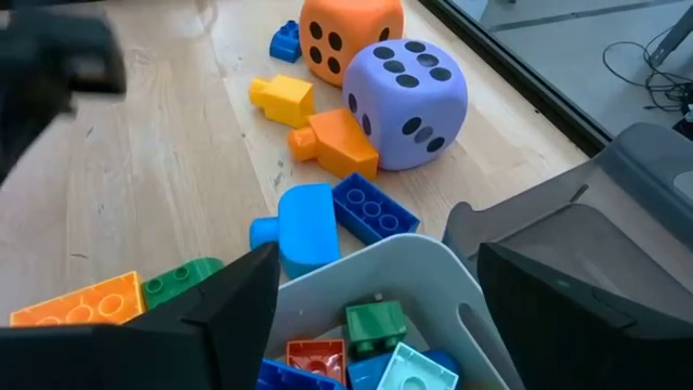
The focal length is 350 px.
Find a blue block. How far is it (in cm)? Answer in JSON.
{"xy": [301, 228], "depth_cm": 22.6}
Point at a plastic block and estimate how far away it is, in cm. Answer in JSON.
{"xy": [371, 216], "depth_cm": 24.6}
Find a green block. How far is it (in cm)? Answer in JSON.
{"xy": [181, 277], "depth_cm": 21.4}
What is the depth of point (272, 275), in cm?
9.6
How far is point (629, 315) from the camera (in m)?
0.062
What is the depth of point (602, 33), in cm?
227.1
